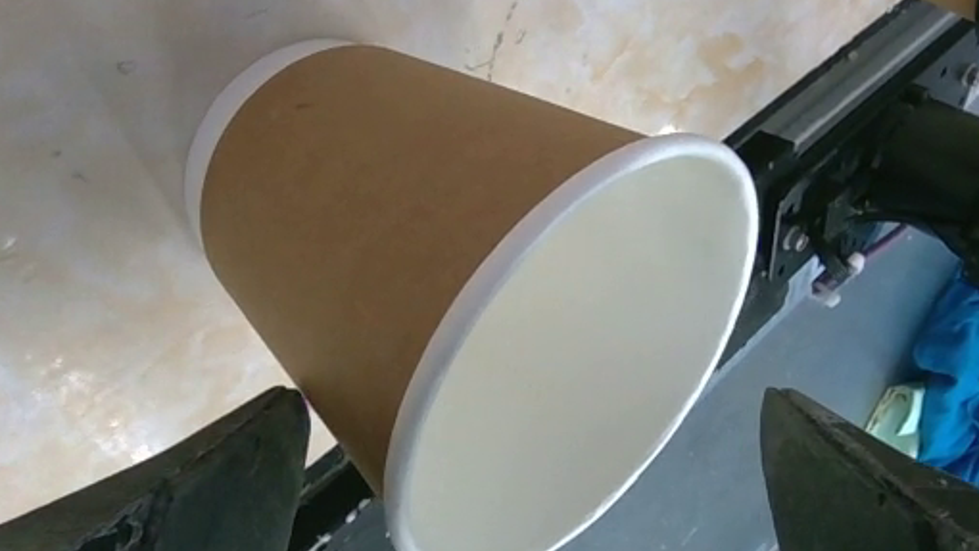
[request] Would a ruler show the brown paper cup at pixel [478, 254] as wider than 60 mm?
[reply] yes
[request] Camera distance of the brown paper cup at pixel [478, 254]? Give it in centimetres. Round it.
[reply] approximately 11 cm
